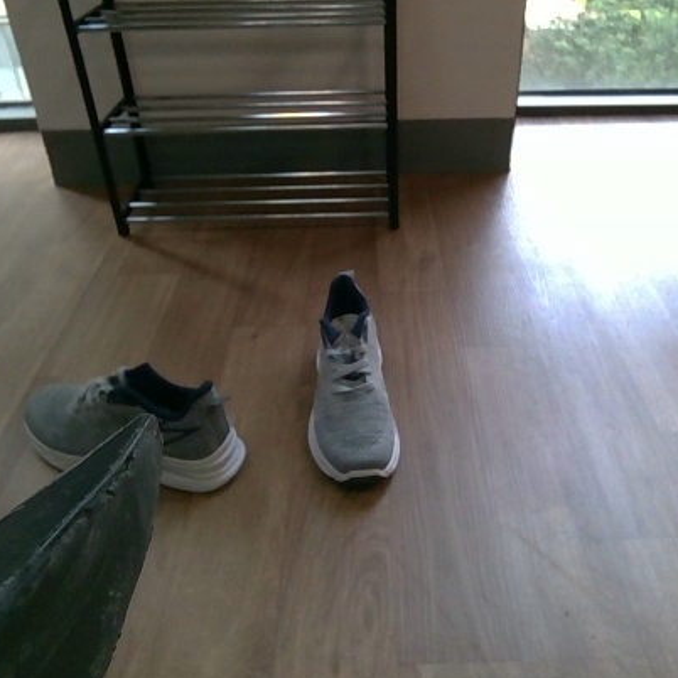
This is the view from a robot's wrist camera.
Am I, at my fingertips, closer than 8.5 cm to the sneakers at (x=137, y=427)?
yes
